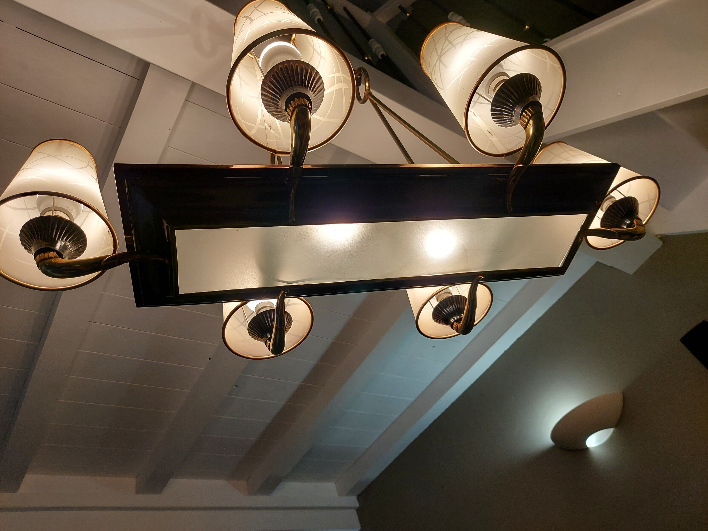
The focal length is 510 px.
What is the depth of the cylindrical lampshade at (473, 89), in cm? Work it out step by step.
Edges: (423, 71), (565, 71)
Real span ≈ 19.8 cm
Span in the image = 565 - 423 = 142 px
Distance from the camera = focal length × real span / span in the image = 510 × 19.8 / 142 = 71.1 cm
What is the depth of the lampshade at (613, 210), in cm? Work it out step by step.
Edges: (553, 141), (620, 243)
Real span ≈ 22.2 cm
Span in the image = √((620 - 553)² + (243 - 141)²) = 122 px
Distance from the camera = focal length × real span / span in the image = 510 × 22.2 / 122 = 92.8 cm
